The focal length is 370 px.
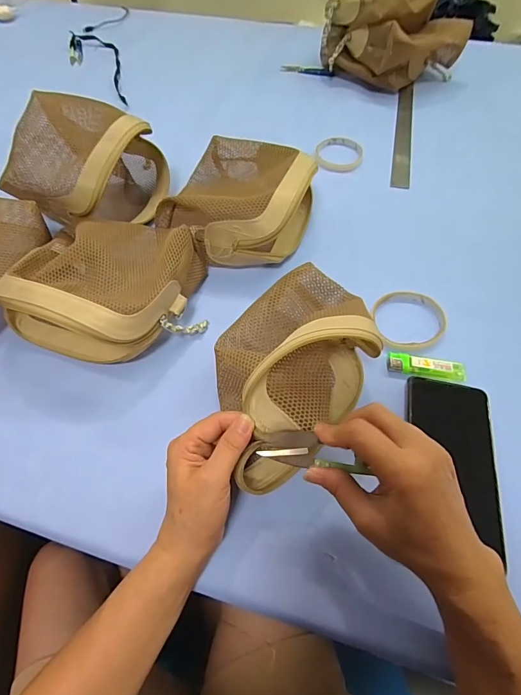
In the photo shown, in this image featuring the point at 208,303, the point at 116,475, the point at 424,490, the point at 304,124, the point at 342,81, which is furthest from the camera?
the point at 342,81

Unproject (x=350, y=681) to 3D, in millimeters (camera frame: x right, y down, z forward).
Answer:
(121, 450, 508)

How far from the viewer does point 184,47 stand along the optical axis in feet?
2.82

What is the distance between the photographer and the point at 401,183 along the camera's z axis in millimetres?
584

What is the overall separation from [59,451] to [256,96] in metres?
0.77

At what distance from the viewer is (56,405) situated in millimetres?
376

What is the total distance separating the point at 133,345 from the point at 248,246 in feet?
0.58

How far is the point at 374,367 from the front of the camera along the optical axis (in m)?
0.41

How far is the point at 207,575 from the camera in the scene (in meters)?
0.30

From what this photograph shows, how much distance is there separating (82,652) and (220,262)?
38.9 centimetres

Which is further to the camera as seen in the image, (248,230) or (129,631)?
(248,230)

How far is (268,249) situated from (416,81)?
23.91 inches

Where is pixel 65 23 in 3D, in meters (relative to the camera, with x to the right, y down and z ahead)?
(-0.494, -0.820, 0.910)

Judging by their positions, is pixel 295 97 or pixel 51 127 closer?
pixel 51 127

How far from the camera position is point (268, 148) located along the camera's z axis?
525mm

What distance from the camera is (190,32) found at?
2.974 feet

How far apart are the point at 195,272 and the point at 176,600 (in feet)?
1.07

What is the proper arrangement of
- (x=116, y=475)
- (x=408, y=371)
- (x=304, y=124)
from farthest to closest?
(x=304, y=124), (x=408, y=371), (x=116, y=475)

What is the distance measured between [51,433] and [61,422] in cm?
1.3

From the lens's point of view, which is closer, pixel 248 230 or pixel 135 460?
pixel 135 460

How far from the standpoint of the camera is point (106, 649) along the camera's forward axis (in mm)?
244

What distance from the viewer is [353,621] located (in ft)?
0.95

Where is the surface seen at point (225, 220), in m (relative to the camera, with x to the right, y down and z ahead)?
(-0.042, -0.150, 0.432)
